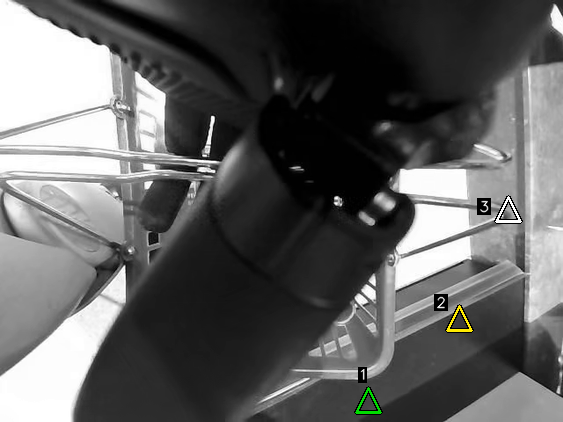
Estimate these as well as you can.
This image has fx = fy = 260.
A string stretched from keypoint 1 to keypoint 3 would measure 0.524 meters.
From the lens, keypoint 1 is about 0.508 meters away.
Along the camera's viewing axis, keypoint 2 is 0.552 meters out.
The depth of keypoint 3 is 0.603 meters.
